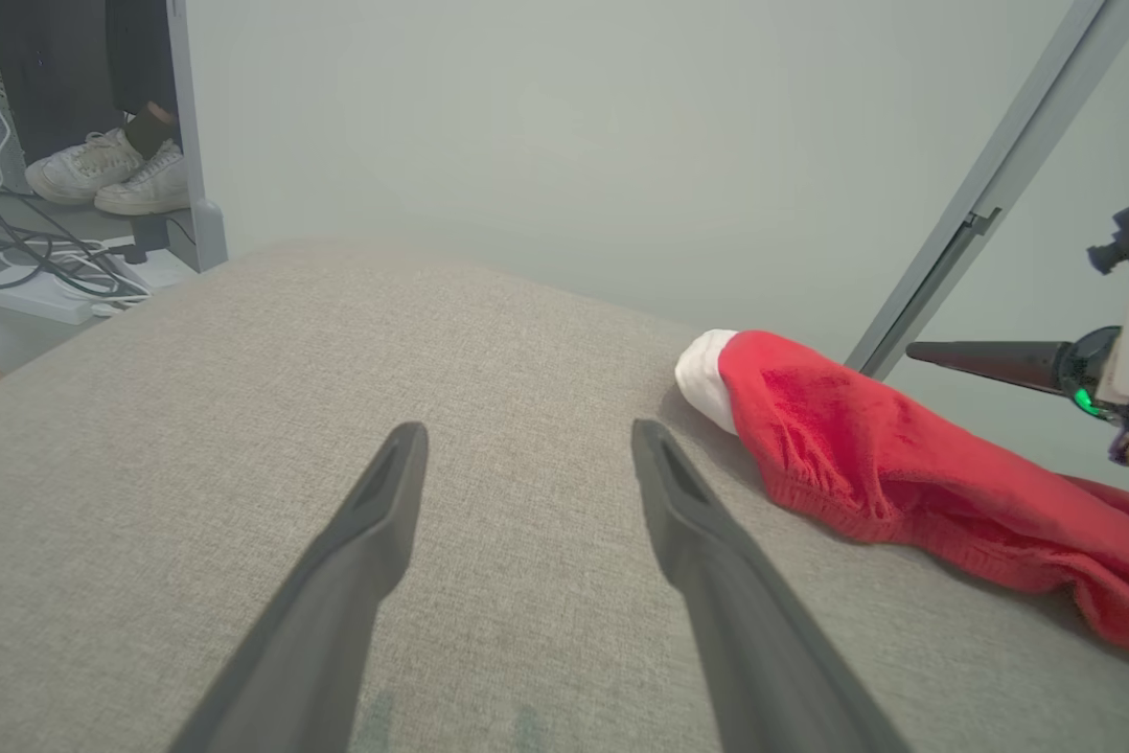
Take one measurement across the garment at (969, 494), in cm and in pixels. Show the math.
Physical size ≈ 6.0 cm
Opposite edges: (941, 558), (992, 444)
Size in the image = √((992 − 941)² + (558 − 444)²) = 125 px
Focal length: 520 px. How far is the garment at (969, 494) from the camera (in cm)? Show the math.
Distance = focal length × physical size ÷ size in the image = 520 × 6.0 ÷ 125 = 25.0 cm
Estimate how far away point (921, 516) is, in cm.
24.2
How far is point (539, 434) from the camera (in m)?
0.265
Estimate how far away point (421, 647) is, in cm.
17.3
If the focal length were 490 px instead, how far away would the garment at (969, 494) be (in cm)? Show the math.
Distance = focal length × physical size ÷ size in the image = 490 × 6.0 ÷ 125 = 23.5 cm
